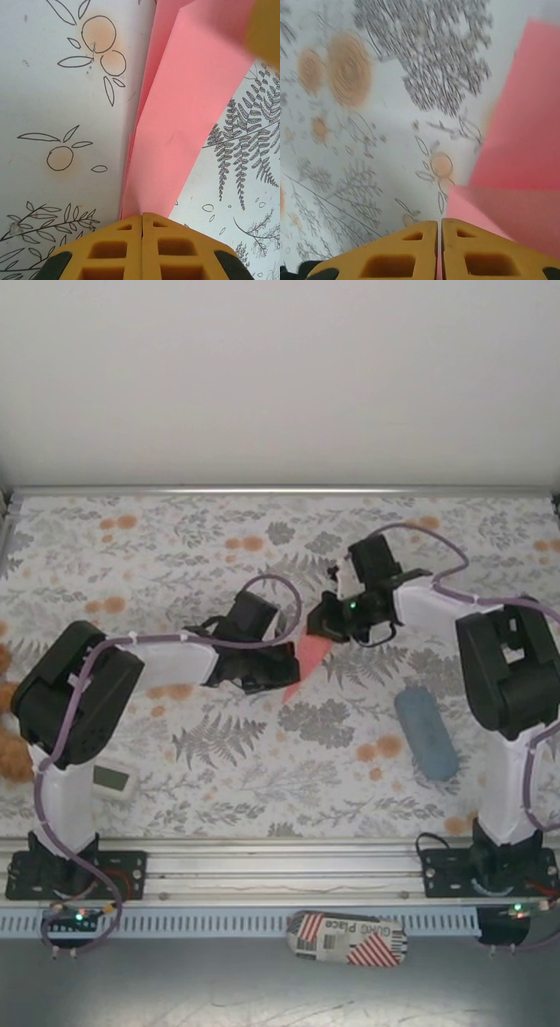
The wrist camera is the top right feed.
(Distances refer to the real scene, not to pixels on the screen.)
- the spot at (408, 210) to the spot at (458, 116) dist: 6.2 centimeters
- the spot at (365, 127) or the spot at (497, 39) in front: the spot at (497, 39)
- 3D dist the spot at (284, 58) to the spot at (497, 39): 17.1 centimeters
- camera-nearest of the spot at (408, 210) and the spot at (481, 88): the spot at (481, 88)
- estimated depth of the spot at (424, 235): 8.1 centimeters
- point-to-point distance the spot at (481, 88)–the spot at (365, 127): 7.8 centimeters
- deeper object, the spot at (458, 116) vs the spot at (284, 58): the spot at (284, 58)
